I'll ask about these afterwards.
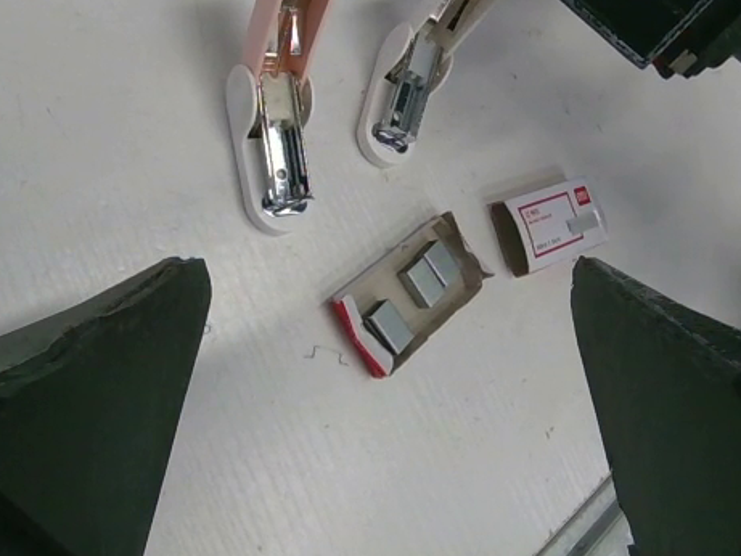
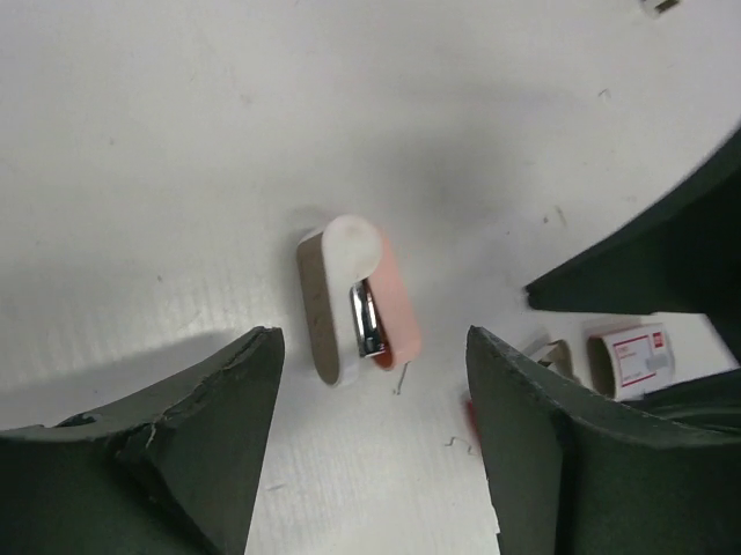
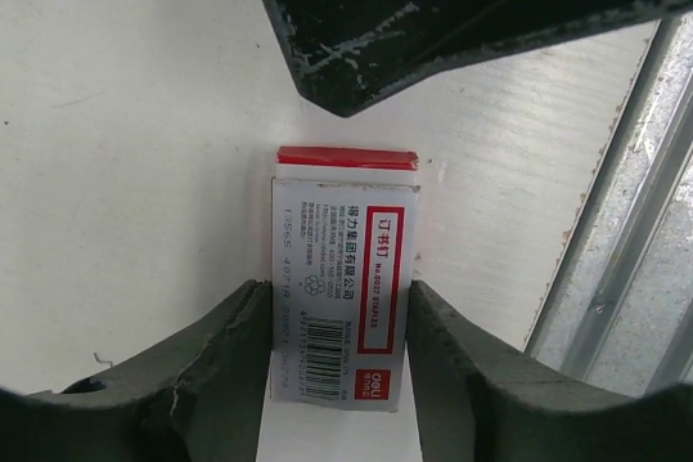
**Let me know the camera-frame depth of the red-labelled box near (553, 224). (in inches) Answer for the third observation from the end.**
approximately 12.7 inches

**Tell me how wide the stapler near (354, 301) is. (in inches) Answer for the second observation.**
approximately 1.6 inches

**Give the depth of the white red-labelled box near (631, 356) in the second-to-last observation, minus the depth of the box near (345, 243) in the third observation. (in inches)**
5.8 inches

